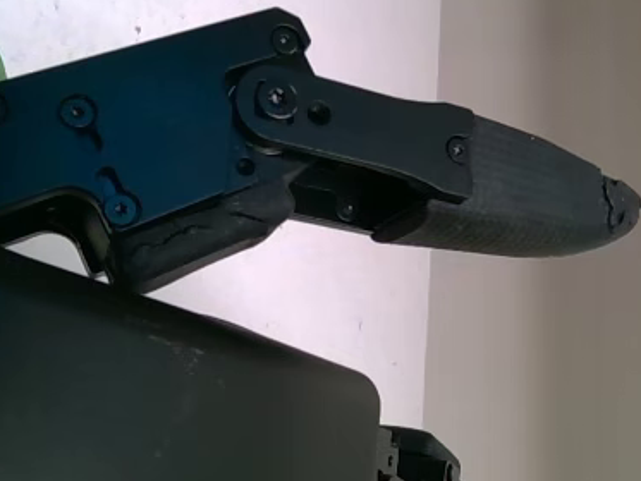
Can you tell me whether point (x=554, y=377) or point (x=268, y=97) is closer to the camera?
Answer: point (x=268, y=97)
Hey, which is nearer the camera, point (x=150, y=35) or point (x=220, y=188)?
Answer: point (x=220, y=188)
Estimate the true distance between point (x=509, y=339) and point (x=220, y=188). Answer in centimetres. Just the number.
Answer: 65.8
